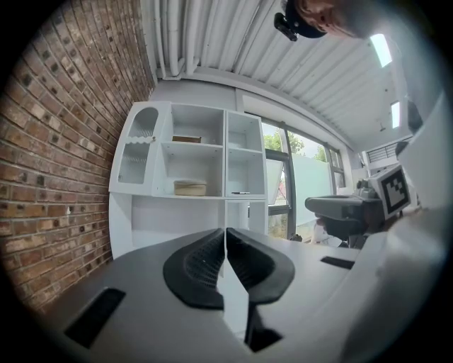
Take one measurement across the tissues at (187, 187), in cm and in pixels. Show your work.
Actual span ≈ 20.8 cm
Opposite edges: (173, 187), (206, 187)
Span in pixels = 206 - 173 = 33 px
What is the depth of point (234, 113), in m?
0.73
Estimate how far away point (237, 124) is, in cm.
85.8
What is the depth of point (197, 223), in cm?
83.9
